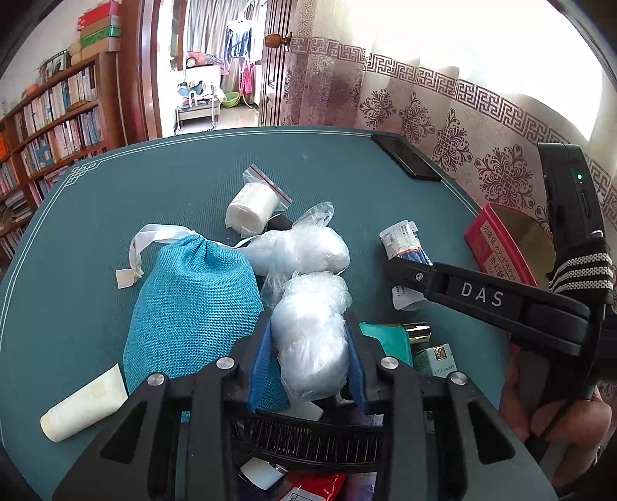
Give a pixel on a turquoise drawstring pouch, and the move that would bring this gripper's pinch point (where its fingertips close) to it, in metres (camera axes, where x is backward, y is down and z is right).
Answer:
(193,300), offset (0.015, -0.012, -0.060)

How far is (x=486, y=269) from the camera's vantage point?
0.223 m

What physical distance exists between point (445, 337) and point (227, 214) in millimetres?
220

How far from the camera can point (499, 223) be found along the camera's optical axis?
0.669 feet

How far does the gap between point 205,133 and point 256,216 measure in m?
0.294

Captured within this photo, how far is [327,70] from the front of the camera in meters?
0.434

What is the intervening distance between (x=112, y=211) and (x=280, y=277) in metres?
0.245

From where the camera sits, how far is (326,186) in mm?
292

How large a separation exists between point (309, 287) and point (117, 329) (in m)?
0.157

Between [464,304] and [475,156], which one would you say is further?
[475,156]

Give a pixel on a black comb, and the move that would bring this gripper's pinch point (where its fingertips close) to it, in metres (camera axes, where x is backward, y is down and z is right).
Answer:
[308,439], offset (0.043, 0.051, 0.002)

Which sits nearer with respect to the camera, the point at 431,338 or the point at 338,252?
the point at 338,252

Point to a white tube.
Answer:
[83,408]

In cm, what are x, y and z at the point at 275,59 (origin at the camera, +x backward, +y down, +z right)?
(-68.4, -78.0, -11.5)

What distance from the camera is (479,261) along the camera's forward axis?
0.237m

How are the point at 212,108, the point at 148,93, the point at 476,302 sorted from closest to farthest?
the point at 476,302 → the point at 148,93 → the point at 212,108

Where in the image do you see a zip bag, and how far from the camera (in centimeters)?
[253, 207], 19.7 centimeters

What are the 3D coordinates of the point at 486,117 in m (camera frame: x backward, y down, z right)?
(-0.266, -0.244, 0.316)

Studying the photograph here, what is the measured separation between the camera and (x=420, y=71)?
1.182 feet

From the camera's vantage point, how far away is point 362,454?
8.2cm

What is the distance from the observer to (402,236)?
0.196 m

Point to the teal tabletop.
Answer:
(116, 200)
